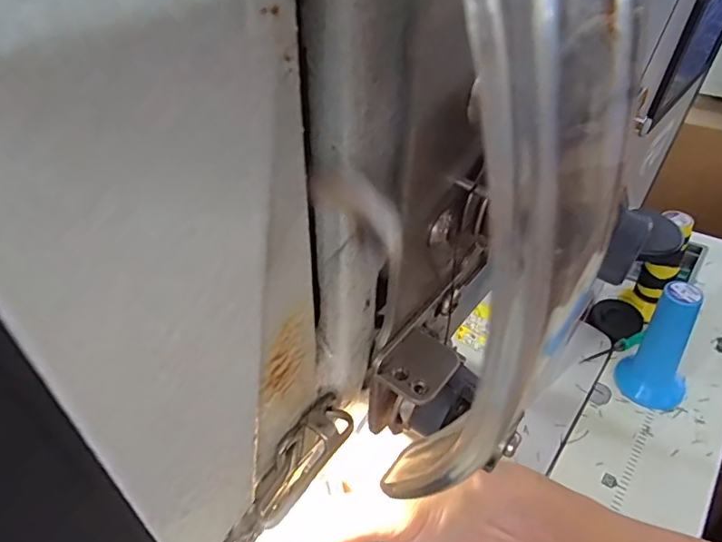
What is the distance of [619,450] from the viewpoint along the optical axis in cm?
44.3

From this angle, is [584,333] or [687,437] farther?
[584,333]

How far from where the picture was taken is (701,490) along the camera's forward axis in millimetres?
411

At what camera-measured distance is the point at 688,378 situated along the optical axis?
0.490m

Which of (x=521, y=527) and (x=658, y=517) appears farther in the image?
(x=658, y=517)

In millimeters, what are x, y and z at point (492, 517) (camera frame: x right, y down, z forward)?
(64, 118, 248)

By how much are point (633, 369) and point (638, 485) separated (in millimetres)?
120

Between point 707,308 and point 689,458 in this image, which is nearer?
point 689,458

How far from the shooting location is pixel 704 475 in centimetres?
41.9

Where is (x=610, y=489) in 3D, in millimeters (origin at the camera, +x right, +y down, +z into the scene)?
(208, 180, 420)

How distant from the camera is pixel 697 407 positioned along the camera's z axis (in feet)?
1.524

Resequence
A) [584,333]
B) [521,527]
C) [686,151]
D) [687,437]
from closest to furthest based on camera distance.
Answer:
[521,527], [687,437], [584,333], [686,151]

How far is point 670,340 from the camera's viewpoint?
18.73 inches

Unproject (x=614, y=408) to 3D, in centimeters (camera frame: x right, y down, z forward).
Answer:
(23.9, 12.9, 47.4)

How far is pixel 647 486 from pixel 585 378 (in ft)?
0.356

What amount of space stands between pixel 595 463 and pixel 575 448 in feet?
0.062

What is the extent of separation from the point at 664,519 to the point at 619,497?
0.033m

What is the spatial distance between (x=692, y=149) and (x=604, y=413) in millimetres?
899

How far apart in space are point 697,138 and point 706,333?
2.479 ft

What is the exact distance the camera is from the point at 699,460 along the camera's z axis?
16.84 inches

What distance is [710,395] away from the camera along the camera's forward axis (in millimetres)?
472

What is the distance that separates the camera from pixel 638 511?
0.407m

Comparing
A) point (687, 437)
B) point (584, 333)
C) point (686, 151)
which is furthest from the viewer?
point (686, 151)
